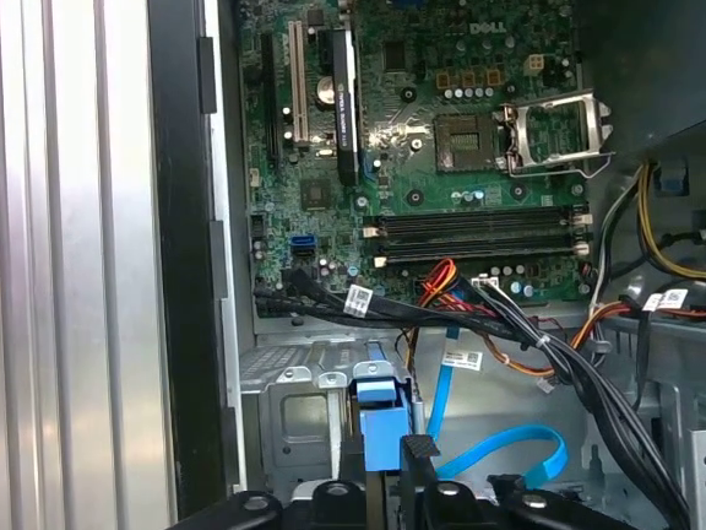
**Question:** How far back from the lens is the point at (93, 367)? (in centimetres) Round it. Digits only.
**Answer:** 37

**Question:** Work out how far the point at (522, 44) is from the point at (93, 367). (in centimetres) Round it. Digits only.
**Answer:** 41

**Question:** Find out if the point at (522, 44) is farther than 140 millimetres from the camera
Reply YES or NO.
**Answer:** YES

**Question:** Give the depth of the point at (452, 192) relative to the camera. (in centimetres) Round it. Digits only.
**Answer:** 36

